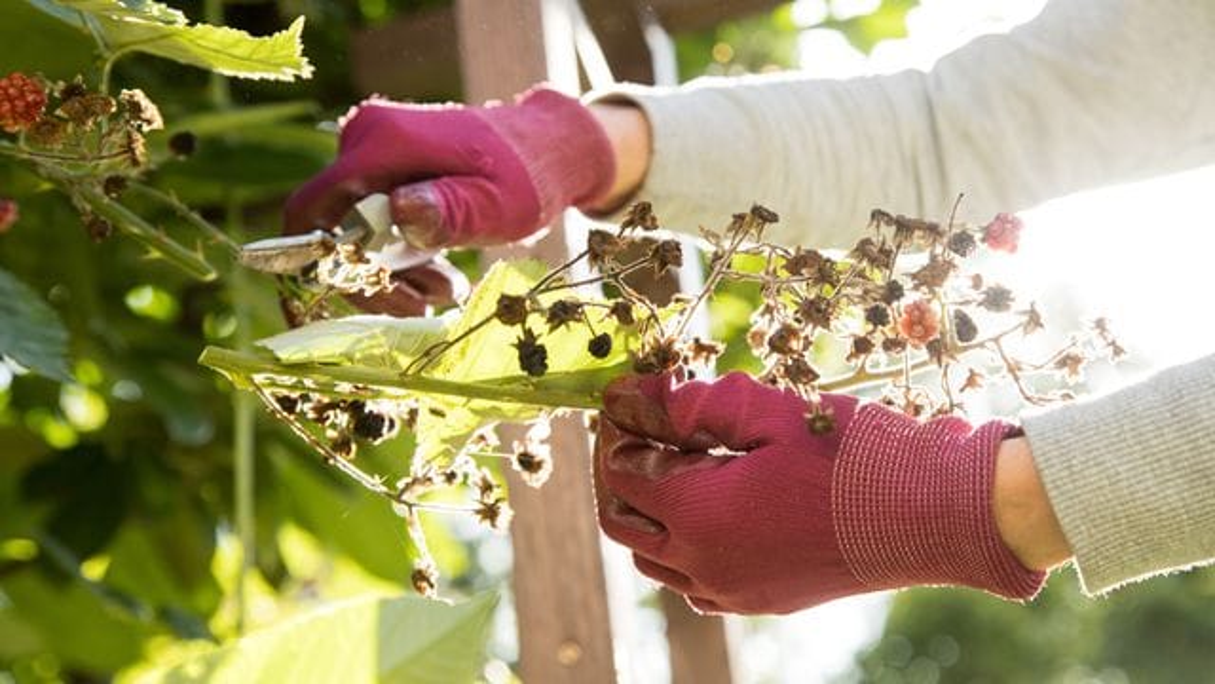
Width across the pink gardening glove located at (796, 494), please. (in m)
The real width of the pink gardening glove located at (796, 494) is roughly 0.087 m.

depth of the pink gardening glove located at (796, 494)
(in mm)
Relative to the camera, the pink gardening glove located at (796, 494) sits at a depth of 1146 mm.

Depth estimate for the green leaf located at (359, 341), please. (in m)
The green leaf located at (359, 341) sits 1.079 m from the camera.

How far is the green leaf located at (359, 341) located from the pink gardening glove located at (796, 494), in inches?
The actual distance between the green leaf located at (359, 341) and the pink gardening glove located at (796, 494) is close to 7.5 in.

